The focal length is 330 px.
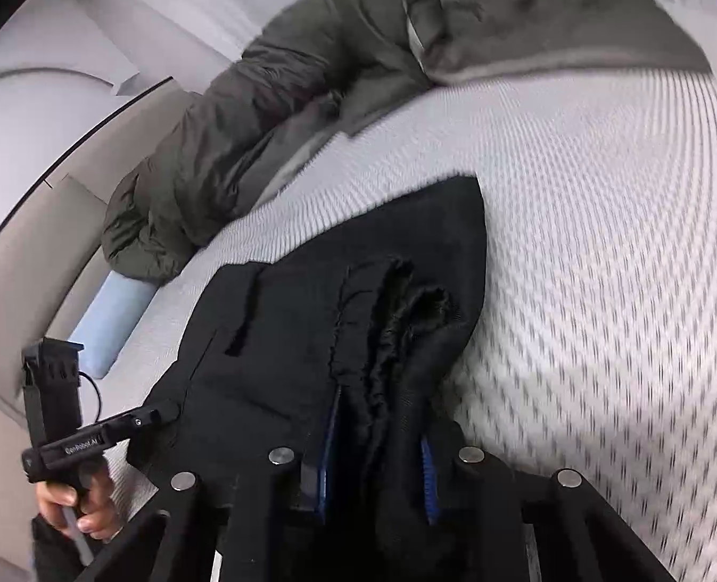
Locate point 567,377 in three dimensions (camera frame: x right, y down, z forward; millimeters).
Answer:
(99, 40, 128)

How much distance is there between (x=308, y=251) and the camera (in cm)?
26.0

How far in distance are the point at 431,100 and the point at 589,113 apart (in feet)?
0.984

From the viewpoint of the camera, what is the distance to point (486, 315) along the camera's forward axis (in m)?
0.175

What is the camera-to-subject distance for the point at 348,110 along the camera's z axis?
1.911ft

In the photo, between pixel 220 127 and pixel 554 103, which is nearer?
pixel 554 103

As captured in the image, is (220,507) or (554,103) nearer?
(220,507)

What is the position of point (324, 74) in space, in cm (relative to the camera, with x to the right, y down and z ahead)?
(-7.7, -47.5, 59.9)

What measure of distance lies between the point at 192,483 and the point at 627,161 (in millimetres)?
307

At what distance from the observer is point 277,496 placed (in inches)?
2.41

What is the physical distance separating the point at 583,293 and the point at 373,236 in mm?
144

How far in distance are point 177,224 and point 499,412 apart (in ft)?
2.578

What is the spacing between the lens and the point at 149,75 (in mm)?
1521

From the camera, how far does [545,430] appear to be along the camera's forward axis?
0.393ft

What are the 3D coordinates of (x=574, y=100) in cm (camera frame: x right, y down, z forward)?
(22.9, -21.2, 25.2)

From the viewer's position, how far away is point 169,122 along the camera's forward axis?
161.4 centimetres

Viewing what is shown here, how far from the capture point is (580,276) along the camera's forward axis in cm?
15.3

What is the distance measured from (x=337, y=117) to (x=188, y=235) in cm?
44.5

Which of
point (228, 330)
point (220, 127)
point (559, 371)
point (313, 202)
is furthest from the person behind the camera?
point (220, 127)

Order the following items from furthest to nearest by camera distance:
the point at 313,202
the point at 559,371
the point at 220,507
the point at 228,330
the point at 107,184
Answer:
the point at 107,184 > the point at 313,202 > the point at 228,330 > the point at 559,371 > the point at 220,507

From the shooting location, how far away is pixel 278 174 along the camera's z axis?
2.094 ft

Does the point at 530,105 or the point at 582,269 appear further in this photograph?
the point at 530,105

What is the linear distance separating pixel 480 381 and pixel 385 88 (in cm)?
57.5
